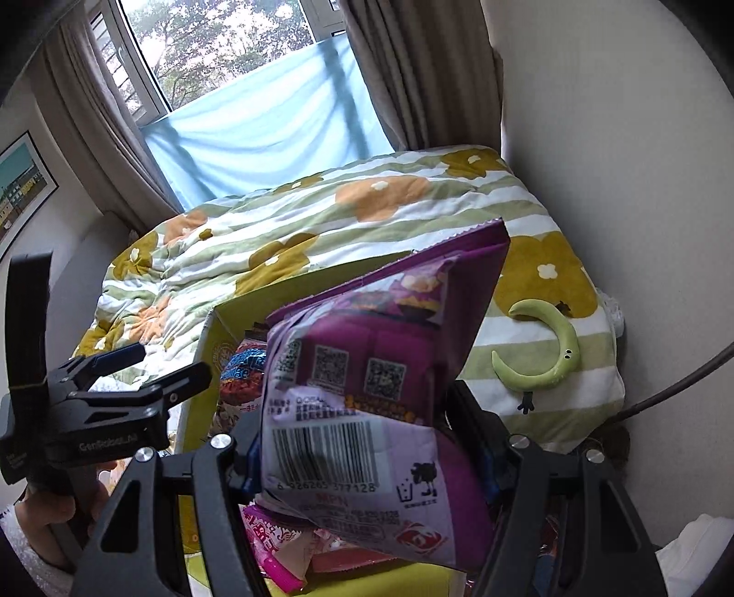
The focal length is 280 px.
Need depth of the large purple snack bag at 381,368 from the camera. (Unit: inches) 3.1 inches
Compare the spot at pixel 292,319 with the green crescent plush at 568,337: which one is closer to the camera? the spot at pixel 292,319
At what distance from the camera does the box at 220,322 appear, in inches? 11.8 inches
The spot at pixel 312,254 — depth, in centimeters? 74.5 centimeters
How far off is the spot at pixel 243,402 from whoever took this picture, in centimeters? 18.4 centimeters
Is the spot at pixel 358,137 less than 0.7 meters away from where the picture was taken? no
